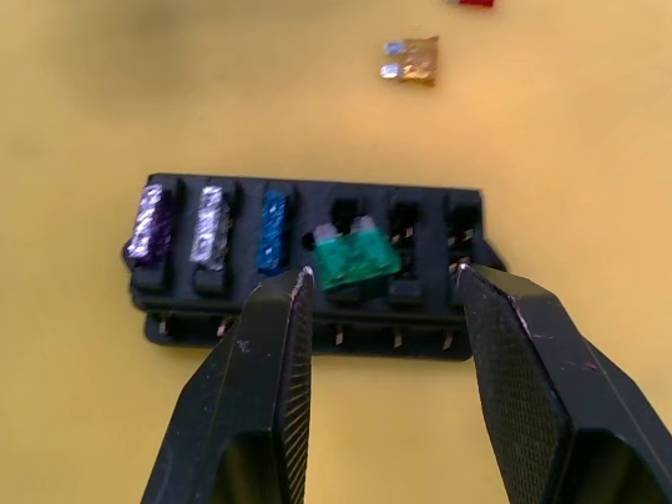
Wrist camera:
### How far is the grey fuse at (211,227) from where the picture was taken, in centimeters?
12.0 cm

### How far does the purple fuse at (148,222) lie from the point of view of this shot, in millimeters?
121 mm

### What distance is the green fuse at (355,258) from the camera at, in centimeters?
12.0 cm

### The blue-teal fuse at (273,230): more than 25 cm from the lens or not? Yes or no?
no

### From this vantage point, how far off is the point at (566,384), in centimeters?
6.1 cm

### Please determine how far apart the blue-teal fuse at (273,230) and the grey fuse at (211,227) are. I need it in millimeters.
15 mm

